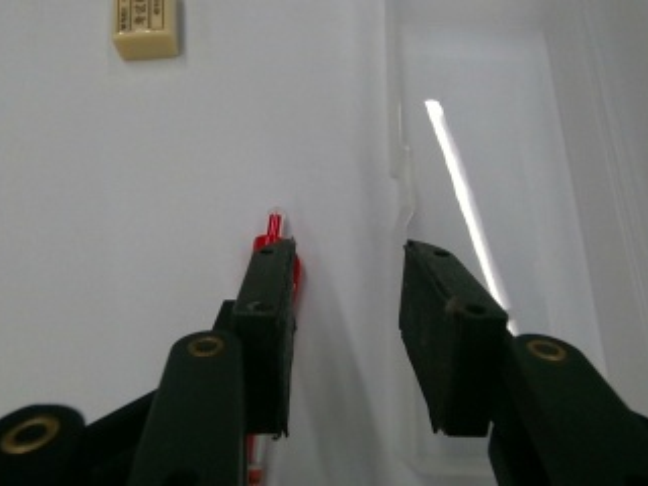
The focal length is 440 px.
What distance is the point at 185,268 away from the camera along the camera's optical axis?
0.483ft

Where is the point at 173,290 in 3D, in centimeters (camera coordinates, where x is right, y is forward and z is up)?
(-5.0, 14.4, -1.6)

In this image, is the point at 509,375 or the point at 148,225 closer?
the point at 509,375

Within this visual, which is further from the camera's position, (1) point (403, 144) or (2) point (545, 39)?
(2) point (545, 39)

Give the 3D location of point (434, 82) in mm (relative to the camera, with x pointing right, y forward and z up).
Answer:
(44, 178, 65)

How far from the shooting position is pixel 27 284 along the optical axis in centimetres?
14.2

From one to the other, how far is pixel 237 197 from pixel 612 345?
0.135m

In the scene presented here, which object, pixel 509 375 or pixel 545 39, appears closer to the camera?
pixel 509 375

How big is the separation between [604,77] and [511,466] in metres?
0.177

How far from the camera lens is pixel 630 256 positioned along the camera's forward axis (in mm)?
158

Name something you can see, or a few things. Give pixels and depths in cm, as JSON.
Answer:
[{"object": "pen", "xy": [276, 225], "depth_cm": 15.3}, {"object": "case", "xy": [493, 132], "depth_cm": 17.2}]

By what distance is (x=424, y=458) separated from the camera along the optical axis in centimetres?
13.2

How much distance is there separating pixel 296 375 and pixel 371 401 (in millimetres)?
24

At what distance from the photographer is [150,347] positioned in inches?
5.43

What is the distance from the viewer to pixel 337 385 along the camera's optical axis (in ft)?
0.452

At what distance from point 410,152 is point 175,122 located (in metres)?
0.090

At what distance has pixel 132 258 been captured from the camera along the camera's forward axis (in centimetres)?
14.7

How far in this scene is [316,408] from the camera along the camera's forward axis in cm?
13.5
